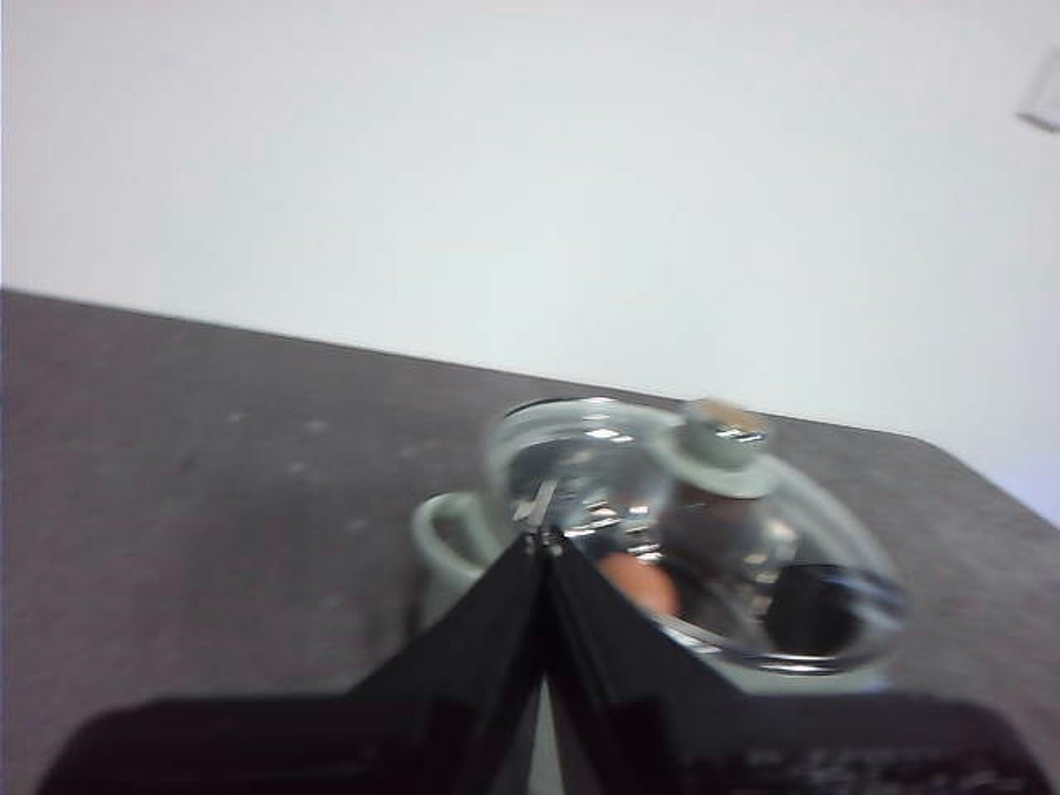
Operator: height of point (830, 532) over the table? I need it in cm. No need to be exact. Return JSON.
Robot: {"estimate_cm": 13}
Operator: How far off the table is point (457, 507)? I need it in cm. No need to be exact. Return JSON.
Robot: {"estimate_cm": 12}
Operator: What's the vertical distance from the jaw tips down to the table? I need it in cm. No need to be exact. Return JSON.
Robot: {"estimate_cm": 24}
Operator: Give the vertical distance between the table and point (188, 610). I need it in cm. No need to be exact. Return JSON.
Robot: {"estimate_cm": 0}
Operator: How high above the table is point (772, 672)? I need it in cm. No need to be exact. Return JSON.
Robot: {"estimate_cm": 13}
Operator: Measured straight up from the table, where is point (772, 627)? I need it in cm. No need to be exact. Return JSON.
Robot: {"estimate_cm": 6}
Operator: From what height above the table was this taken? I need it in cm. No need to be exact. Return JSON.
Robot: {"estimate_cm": 32}
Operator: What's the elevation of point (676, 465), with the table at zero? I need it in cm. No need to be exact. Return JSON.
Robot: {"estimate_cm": 17}
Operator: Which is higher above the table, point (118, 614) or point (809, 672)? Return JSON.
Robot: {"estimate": "point (809, 672)"}
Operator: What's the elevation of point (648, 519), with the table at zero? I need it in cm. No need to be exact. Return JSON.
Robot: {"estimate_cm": 9}
